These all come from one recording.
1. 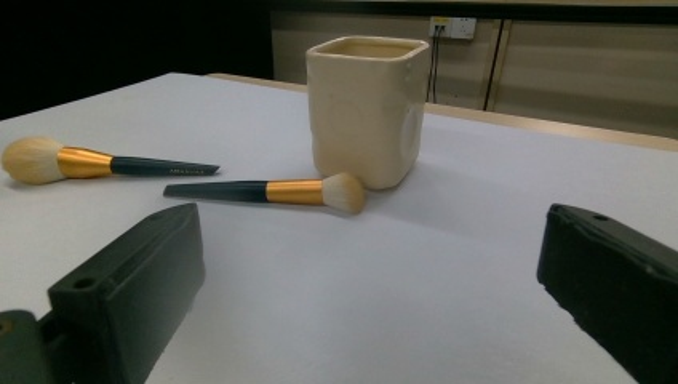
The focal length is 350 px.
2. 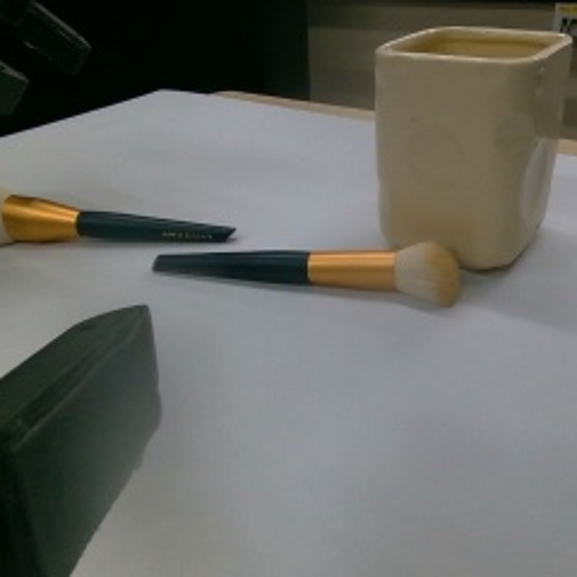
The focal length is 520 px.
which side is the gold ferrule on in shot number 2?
left
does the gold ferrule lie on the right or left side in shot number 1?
left
